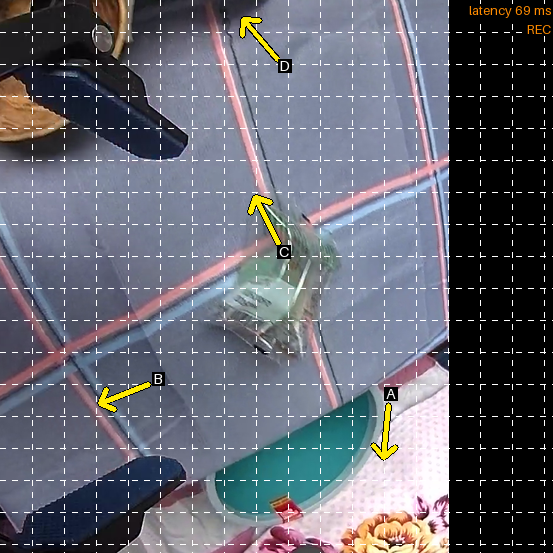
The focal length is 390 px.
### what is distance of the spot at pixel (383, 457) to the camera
48.3 cm

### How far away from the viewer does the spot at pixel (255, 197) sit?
24.0 cm

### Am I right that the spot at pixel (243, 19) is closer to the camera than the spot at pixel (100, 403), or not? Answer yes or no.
Yes

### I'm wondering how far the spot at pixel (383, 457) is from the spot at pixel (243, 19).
55.0 cm

